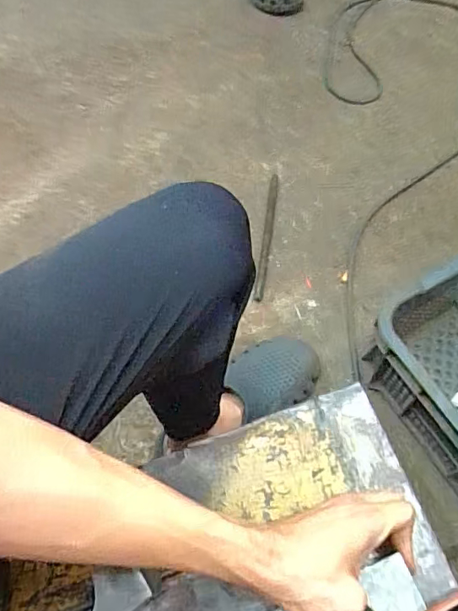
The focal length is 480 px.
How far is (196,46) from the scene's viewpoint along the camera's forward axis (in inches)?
46.91

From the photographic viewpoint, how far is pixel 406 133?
1.07 meters

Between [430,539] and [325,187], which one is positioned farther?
[325,187]

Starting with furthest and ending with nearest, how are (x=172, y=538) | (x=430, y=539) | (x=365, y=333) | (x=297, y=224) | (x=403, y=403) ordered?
1. (x=297, y=224)
2. (x=365, y=333)
3. (x=403, y=403)
4. (x=430, y=539)
5. (x=172, y=538)

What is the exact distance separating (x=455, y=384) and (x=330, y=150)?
55.4 centimetres

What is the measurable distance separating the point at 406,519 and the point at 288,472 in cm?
13.0

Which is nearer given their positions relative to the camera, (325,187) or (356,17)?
(325,187)

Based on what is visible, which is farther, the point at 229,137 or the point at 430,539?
the point at 229,137

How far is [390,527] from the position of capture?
0.35 m

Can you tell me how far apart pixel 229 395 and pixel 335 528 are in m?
0.40

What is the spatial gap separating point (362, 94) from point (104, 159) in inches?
24.56

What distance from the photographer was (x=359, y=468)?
452 millimetres

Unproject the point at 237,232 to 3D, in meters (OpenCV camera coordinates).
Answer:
(0.007, -0.055, 0.363)

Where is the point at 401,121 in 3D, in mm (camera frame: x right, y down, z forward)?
(402, -426, 1087)

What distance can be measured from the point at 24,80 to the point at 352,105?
0.80 metres

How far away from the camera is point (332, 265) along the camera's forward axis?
921 millimetres

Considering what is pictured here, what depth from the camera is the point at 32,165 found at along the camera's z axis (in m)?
1.06

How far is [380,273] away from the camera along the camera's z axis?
89.6 cm

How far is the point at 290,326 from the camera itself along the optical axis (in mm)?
858

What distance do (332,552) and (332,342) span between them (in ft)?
1.73

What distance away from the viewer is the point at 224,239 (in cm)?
36.2

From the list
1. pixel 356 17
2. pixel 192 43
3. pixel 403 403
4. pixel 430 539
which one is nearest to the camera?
pixel 430 539

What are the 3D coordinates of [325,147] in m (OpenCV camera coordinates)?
(0.216, -0.351, 1.048)
